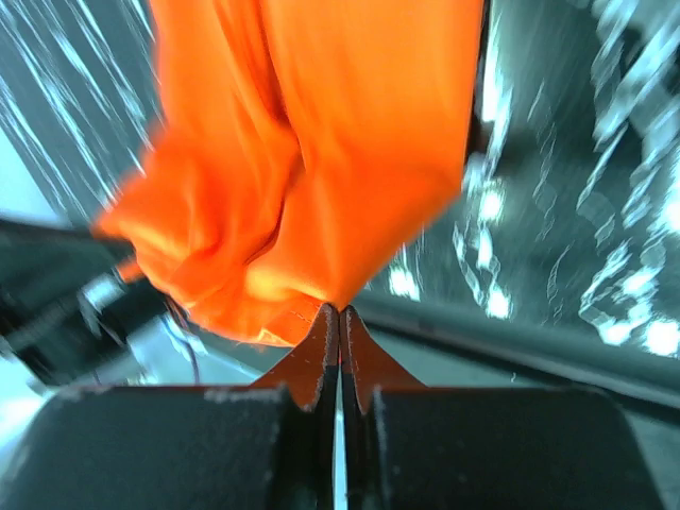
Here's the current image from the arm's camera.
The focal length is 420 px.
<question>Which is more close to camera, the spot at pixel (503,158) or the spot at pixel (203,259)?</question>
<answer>the spot at pixel (503,158)</answer>
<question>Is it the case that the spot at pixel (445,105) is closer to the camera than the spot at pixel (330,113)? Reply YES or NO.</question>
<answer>YES</answer>
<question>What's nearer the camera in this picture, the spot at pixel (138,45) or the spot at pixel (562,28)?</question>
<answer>the spot at pixel (562,28)</answer>
